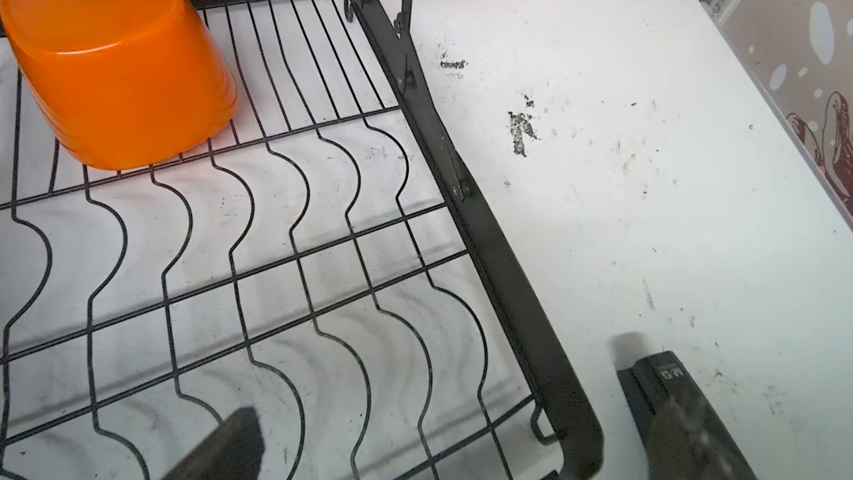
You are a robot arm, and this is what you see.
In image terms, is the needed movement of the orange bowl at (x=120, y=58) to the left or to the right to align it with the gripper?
right
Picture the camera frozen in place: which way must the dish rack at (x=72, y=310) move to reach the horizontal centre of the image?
right
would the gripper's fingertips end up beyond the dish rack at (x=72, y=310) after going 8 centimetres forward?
no
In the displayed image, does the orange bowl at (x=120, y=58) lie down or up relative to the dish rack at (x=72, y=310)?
up
